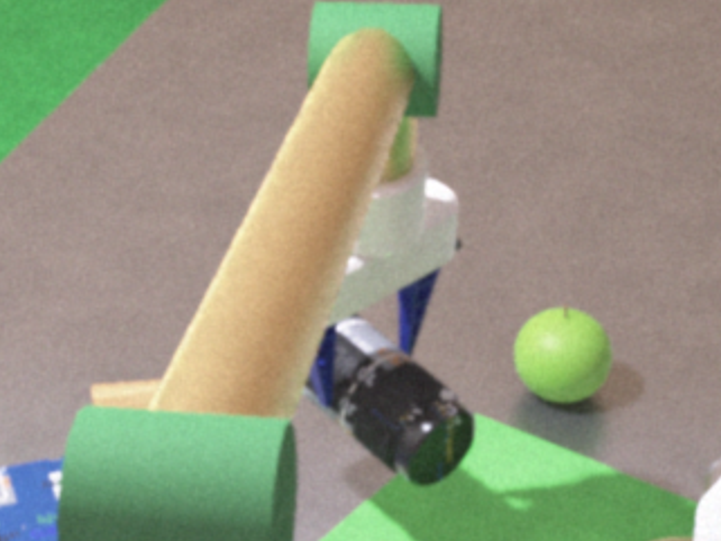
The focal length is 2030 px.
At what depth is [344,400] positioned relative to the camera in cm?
127.2

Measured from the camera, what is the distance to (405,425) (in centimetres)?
124.7

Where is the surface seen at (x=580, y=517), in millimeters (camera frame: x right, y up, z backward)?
(145, -163, -1370)

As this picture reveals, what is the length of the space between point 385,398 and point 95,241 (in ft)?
1.617

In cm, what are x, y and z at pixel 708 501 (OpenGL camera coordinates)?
(16.6, -11.1, -99.8)

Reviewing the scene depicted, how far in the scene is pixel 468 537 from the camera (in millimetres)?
1351

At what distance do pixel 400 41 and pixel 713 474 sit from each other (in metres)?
0.411

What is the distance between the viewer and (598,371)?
1.454m

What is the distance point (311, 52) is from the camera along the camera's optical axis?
110.9cm

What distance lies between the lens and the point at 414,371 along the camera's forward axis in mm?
1270

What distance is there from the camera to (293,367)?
0.747m

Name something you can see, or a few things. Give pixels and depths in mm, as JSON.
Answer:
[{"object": "jar", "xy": [396, 407], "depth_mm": 1250}]

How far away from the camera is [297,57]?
1.971 metres
